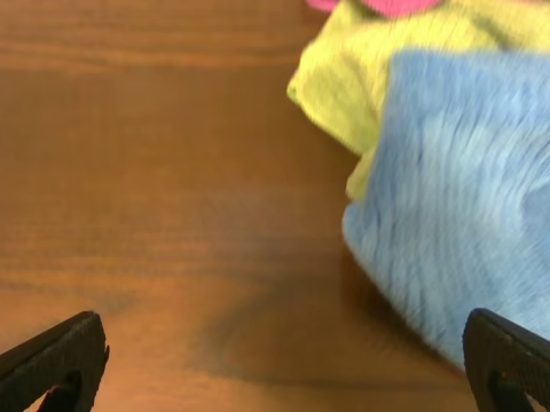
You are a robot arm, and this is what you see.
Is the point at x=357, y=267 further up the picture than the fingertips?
Yes.
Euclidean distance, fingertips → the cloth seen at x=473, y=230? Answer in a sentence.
From the fingertips, the distance to the cloth seen at x=473, y=230 comes to 6.3 inches.
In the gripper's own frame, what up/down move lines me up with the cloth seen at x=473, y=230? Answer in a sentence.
The up/down offset of the cloth seen at x=473, y=230 from the tool axis, in the end effector's frame, is 1.1 inches down.
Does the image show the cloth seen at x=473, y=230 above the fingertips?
Yes.
